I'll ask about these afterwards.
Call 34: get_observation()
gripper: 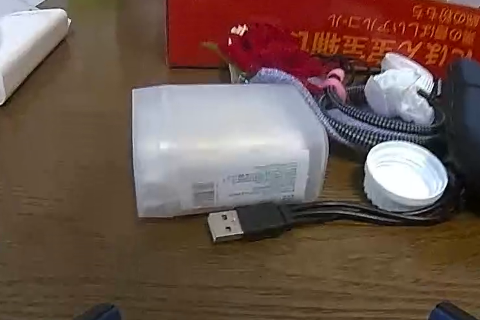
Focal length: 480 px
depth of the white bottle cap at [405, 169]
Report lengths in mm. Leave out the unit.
226

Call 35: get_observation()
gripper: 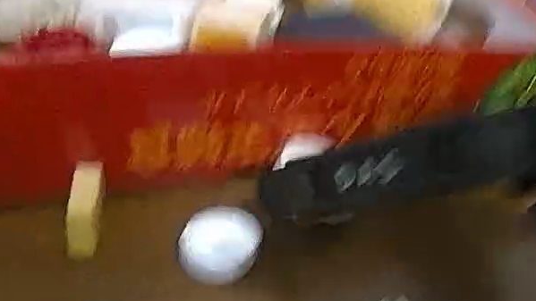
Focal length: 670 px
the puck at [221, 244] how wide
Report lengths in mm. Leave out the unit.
32

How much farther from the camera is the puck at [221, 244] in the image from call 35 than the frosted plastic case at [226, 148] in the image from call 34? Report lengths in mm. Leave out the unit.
60

